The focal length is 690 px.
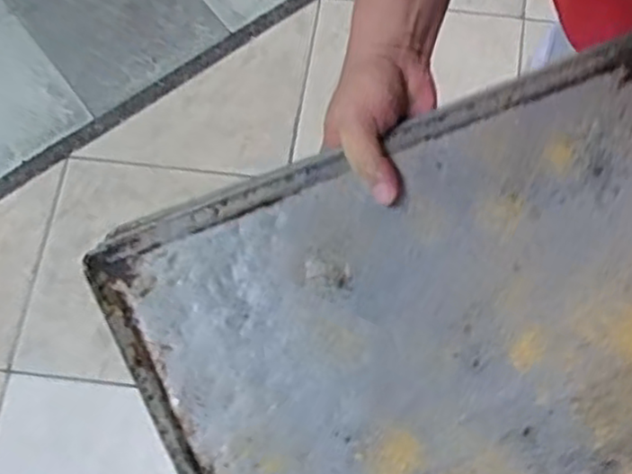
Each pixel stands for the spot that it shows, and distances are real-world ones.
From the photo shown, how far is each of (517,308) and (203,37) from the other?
1.114 metres

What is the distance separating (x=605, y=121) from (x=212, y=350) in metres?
0.341

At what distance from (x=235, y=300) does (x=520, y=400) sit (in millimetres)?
219

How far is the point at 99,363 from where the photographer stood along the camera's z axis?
1.256 metres

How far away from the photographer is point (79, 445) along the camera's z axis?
3.906ft

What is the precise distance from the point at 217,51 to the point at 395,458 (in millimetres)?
1122

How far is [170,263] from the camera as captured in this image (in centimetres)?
49.9

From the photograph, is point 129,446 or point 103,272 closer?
point 103,272

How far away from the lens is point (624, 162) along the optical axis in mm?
520

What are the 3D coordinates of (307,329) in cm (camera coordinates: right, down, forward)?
(-0.4, 6.8, 50.0)

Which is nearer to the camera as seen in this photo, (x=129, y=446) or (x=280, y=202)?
(x=280, y=202)

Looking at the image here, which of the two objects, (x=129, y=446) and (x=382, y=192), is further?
(x=129, y=446)

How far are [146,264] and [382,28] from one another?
0.232m

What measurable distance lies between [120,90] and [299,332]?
1.050 meters

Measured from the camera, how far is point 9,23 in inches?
59.27

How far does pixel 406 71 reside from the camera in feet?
1.720

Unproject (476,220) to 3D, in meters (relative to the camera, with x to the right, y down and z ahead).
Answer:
(0.121, -0.011, 0.513)

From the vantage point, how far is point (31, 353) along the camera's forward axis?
124.5 cm

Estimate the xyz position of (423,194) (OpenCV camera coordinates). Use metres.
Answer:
(0.082, -0.030, 0.517)

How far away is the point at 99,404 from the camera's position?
122.4 cm

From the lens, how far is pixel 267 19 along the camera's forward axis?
146.6 centimetres
